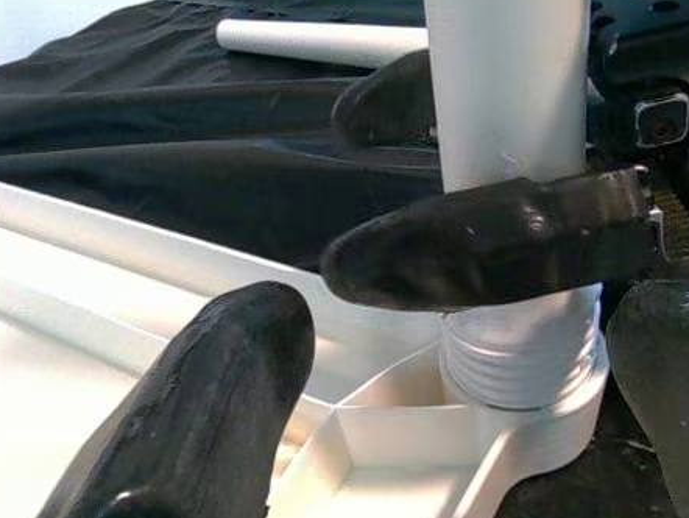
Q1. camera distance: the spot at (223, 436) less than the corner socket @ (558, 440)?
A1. Yes

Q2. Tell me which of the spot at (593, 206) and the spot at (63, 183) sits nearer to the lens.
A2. The spot at (593, 206)

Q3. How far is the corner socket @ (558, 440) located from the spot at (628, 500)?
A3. Roughly 3.0 centimeters

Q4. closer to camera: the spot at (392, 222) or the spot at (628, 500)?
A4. The spot at (392, 222)

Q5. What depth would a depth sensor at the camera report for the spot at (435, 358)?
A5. Roughly 20.9 centimeters

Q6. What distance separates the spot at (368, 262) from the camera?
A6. Roughly 13.2 centimeters

